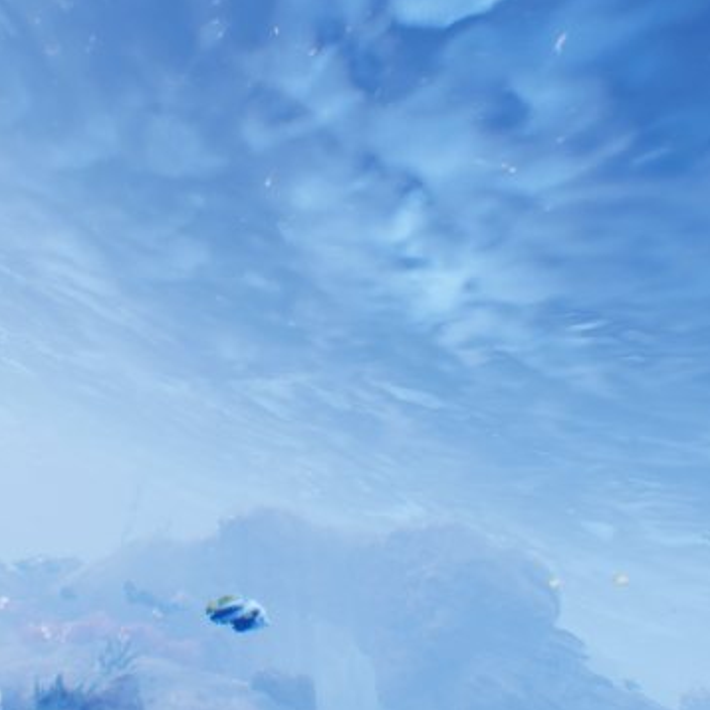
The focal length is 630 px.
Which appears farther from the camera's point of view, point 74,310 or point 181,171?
point 74,310

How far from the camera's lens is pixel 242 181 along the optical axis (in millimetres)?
14499

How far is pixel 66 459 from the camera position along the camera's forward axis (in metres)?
58.8

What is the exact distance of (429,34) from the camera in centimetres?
1024

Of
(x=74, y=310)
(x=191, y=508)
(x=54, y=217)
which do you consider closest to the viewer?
(x=54, y=217)

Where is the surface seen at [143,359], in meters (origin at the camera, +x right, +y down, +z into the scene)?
(-9.45, 0.24, 27.15)

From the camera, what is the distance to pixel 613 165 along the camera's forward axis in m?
11.7

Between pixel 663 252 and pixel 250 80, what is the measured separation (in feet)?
28.5

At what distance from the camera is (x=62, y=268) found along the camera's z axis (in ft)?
69.0

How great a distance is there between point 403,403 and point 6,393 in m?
30.6

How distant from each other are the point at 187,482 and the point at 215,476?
6838 mm

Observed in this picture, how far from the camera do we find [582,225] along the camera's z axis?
43.4 ft

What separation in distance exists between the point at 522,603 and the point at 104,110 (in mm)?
21204

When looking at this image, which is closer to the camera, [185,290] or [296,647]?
[185,290]

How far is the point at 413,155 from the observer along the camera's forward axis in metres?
12.6

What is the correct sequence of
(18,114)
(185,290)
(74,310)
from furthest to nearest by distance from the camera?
1. (74,310)
2. (185,290)
3. (18,114)

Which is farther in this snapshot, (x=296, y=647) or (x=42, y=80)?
(x=296, y=647)

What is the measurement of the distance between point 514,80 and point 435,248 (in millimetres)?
4847

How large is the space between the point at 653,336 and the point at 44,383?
32.1 meters

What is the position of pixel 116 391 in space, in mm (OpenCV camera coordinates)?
(-12997, 1996, 32850)

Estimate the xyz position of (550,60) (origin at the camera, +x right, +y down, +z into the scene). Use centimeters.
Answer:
(288, -446, 1021)

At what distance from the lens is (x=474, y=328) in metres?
17.7

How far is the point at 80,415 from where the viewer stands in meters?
40.3
